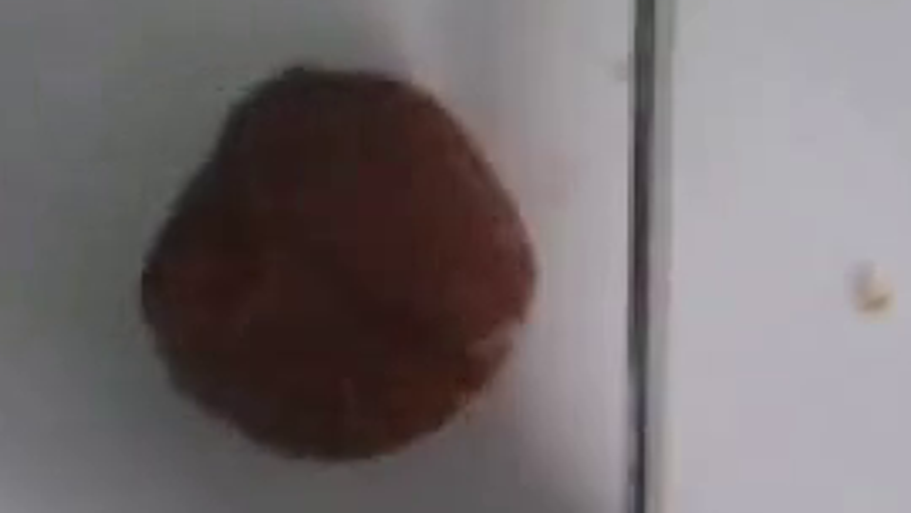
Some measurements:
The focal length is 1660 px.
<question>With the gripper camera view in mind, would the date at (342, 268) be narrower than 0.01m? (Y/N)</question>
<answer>N</answer>
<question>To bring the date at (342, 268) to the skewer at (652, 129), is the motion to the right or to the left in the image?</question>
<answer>right</answer>
